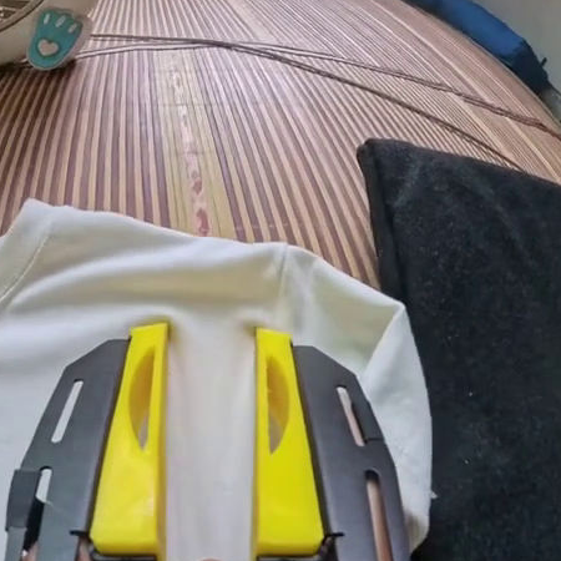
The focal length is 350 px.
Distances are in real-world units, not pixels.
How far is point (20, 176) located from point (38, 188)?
27mm

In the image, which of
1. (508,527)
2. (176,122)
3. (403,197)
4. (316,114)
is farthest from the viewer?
(316,114)

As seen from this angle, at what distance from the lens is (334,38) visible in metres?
0.527

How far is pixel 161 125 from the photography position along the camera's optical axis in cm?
28.6

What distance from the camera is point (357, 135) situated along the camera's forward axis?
0.343 meters

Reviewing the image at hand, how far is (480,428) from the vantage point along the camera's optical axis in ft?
0.526

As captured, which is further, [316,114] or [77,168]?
[316,114]

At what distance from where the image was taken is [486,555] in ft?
0.402

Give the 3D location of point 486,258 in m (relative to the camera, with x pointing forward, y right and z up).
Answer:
(0.219, 0.139, 0.019)

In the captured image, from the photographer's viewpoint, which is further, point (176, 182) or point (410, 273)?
point (176, 182)

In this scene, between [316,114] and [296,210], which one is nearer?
[296,210]

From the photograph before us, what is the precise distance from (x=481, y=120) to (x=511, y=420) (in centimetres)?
50.4

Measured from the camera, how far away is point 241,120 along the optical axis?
12.21 inches

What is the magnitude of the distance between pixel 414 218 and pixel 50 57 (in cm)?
39.3

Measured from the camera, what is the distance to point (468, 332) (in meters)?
0.185

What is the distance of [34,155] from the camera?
24.1 centimetres

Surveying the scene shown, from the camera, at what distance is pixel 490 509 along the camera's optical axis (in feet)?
0.449

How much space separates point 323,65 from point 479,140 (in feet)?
0.754

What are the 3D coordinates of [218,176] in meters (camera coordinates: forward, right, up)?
(0.263, -0.045, 0.081)

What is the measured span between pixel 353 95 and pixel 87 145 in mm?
301

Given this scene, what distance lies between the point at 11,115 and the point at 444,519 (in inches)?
17.96

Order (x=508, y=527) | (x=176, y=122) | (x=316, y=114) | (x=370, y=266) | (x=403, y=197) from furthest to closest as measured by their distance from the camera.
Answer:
(x=316, y=114) → (x=176, y=122) → (x=370, y=266) → (x=403, y=197) → (x=508, y=527)

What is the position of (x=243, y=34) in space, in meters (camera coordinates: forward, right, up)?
(0.449, -0.037, 0.360)
